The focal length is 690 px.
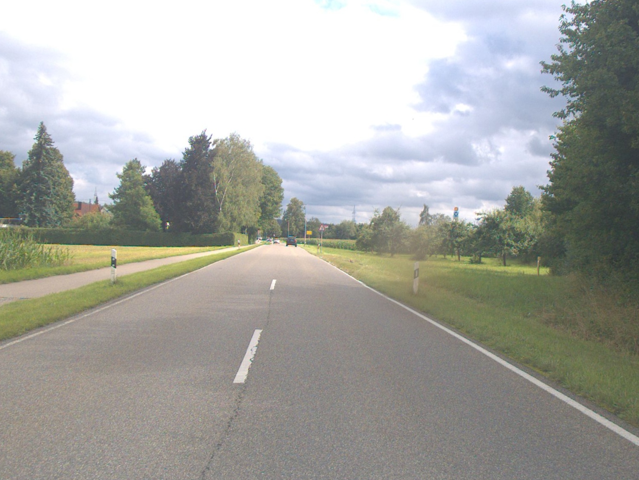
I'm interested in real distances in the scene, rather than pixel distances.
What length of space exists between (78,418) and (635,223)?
13.4 metres

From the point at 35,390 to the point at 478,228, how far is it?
72.5m

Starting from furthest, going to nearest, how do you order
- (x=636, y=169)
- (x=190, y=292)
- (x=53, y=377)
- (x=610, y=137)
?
(x=190, y=292), (x=610, y=137), (x=636, y=169), (x=53, y=377)

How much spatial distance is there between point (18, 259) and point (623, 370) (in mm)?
25769

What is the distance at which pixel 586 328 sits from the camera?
1237cm

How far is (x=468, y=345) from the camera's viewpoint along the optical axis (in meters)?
9.82

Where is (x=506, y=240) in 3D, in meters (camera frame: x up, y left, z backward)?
(-0.02, -20.12, -73.48)

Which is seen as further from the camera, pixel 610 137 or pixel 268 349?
pixel 610 137

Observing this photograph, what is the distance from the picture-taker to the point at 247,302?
15.6 meters

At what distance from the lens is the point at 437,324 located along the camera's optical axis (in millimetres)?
12224

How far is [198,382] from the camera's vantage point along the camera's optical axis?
7303 mm

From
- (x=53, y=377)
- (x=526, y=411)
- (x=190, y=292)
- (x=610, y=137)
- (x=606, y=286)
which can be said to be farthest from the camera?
(x=606, y=286)

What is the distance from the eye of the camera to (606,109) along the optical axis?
48.3 feet

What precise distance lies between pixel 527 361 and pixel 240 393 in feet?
12.8

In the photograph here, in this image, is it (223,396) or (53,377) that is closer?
(223,396)

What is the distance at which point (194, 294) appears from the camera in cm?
1701

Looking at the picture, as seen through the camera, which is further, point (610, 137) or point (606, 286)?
point (606, 286)

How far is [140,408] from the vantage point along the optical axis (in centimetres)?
620

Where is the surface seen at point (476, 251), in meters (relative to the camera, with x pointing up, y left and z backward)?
(-1.18, -17.20, -74.99)

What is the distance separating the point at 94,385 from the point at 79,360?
4.85 ft

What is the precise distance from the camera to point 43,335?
34.1ft

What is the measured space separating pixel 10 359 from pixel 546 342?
24.3 ft

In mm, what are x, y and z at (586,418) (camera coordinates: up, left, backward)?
(-1482, -2326, -5940)
